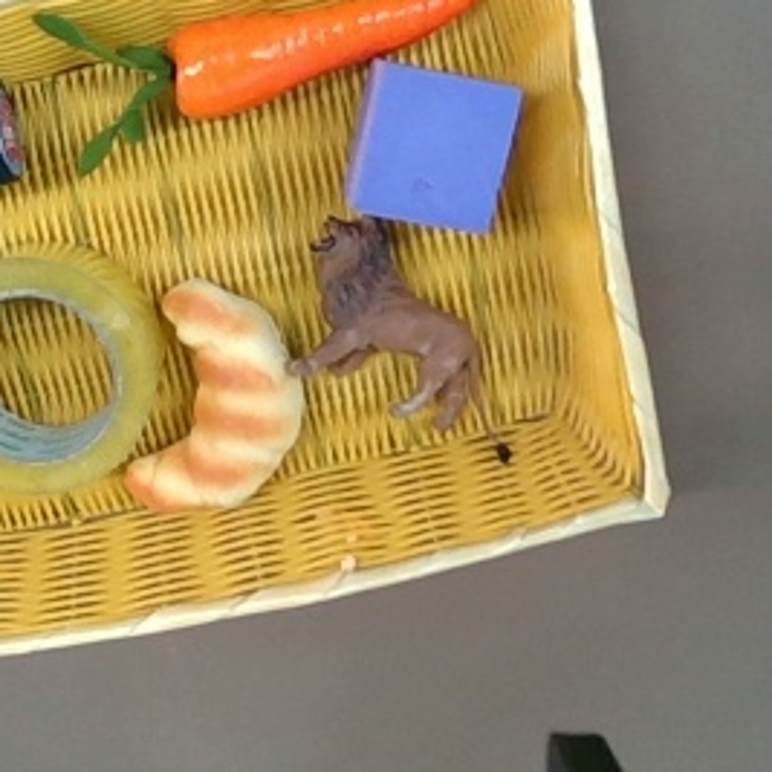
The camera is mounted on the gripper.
Interpolating halfway from the tape toward the purple block seen at (x=432, y=143), is the new point to the left or right of where you started? -> right
Between the carrot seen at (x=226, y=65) and the tape, which has the larger pixel column number, counting from the image's left edge: the tape or the carrot? -> the carrot
In a Cartesian frame with y pointing up over the image, would subtracting the y of the striped croissant toy from the y of the carrot give a positive or negative number? -> positive
If the photo were flipped vertically, which side would the carrot be on, left or right? -> left
Suppose the camera were aimed squarely at the purple block seen at (x=432, y=143). Which way, left or right, should it pan to center the striped croissant toy? -> left
For a grab at the centre of this view, which way would the grab be too far relative to the striped croissant toy, left or right? -> right
